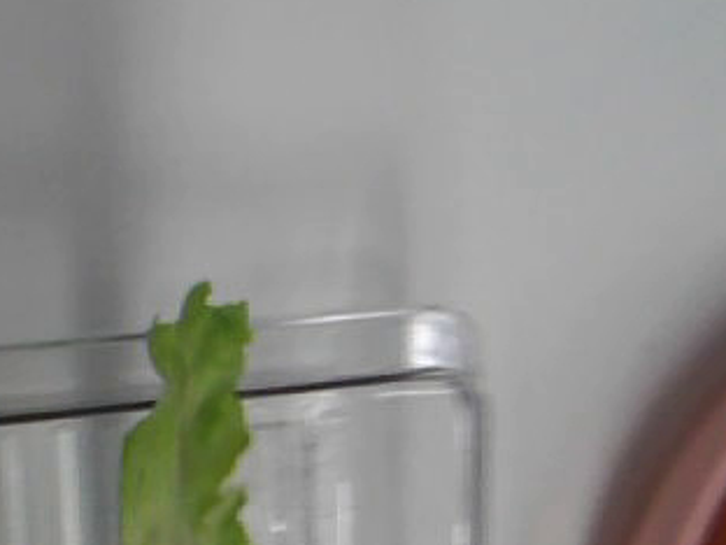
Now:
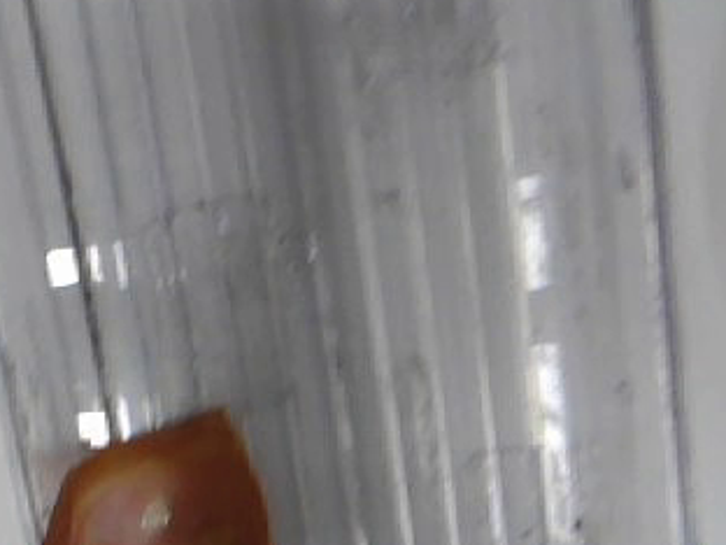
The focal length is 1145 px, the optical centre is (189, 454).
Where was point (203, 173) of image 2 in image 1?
out of view
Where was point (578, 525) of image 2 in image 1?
out of view
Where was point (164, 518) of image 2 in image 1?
out of view
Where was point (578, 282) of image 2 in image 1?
out of view
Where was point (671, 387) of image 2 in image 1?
out of view
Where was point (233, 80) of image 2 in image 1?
out of view
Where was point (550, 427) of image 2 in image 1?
out of view
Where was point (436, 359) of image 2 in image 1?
out of view
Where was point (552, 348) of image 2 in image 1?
out of view
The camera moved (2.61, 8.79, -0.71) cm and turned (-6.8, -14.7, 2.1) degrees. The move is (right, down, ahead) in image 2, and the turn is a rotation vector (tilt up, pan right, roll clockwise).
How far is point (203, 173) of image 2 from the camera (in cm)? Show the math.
Match in image 1: out of view, so can't triangulate
Depth by eye ≈ 26.2 cm
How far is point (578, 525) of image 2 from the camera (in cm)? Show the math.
Match in image 1: out of view, so can't triangulate
Depth by eye ≈ 28.2 cm
